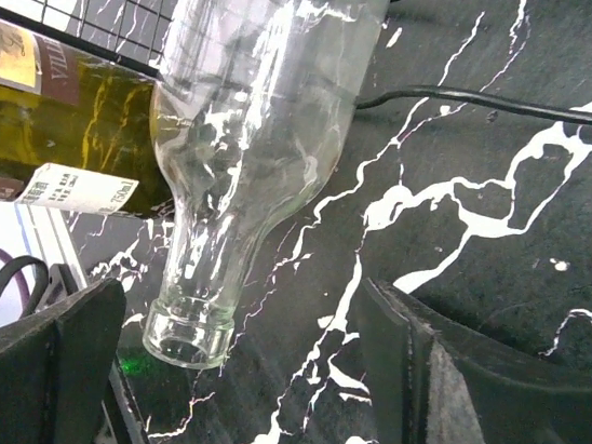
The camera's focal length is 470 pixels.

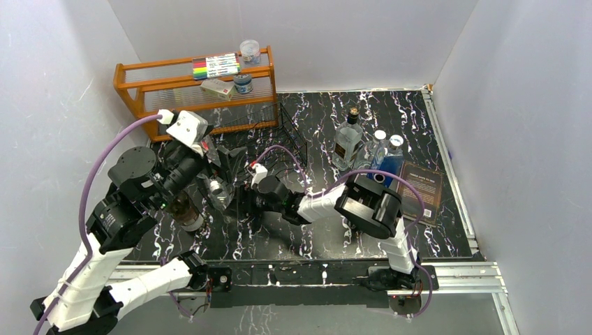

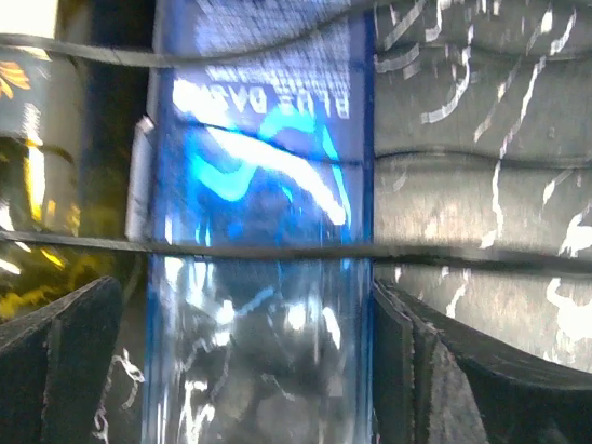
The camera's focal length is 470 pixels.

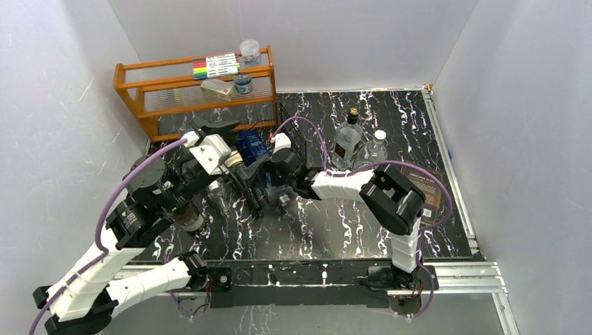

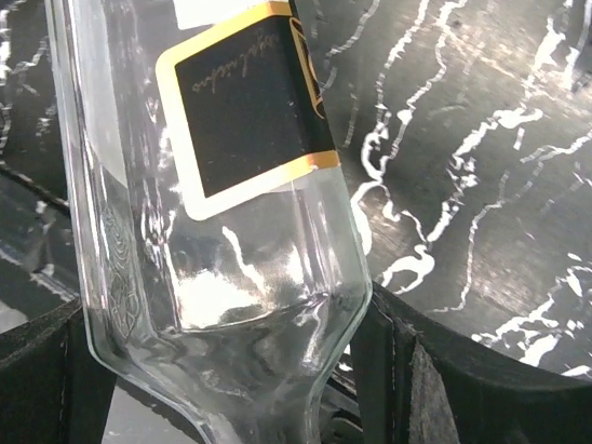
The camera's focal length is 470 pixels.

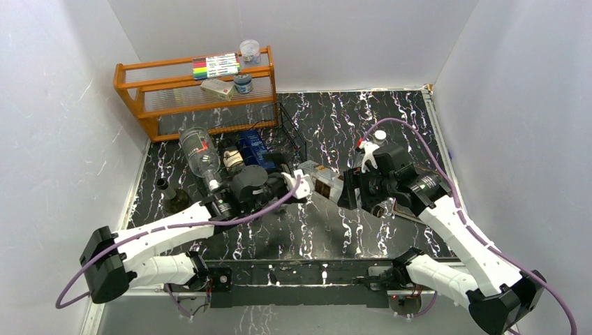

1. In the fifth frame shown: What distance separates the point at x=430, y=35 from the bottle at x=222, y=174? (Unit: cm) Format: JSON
{"estimate_cm": 21.1}
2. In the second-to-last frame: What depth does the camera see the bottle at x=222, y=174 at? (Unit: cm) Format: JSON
{"estimate_cm": 10.6}
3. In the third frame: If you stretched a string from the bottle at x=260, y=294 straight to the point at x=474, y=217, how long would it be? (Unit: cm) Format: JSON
{"estimate_cm": 10.1}
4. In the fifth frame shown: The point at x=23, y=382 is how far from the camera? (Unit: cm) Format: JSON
{"estimate_cm": 7.9}
